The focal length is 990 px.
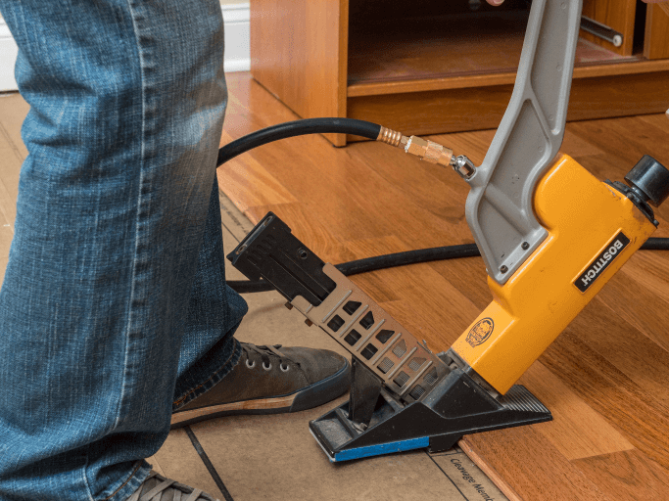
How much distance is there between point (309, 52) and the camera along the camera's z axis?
2.18m

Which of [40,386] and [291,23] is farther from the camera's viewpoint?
[291,23]

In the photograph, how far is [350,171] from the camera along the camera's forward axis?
1.98 m

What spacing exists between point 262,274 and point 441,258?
2.02 feet

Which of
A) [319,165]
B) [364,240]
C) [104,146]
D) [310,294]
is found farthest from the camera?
[319,165]

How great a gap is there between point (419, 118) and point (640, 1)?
24.1 inches

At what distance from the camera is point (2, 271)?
153 cm

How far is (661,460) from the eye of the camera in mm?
1122

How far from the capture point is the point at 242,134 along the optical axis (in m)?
2.16

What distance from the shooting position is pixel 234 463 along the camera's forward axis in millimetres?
1129

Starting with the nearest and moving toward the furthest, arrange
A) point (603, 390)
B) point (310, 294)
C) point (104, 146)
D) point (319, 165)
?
point (104, 146)
point (310, 294)
point (603, 390)
point (319, 165)

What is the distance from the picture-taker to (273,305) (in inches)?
58.5

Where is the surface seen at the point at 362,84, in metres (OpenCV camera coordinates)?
(0.06, -0.35, 2.07)

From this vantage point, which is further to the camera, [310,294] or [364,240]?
[364,240]

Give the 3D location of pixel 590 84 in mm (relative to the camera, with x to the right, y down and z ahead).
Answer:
(590, -383, 2251)

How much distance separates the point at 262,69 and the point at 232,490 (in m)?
1.60

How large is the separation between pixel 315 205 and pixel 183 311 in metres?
0.91

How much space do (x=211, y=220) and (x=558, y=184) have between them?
39 cm

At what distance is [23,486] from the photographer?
35.7 inches

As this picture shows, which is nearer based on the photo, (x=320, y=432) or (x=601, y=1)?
(x=320, y=432)

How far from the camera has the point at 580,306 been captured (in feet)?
3.68

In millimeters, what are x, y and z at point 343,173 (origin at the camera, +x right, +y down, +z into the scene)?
(18, -153, 1964)

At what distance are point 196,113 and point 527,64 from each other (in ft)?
1.29
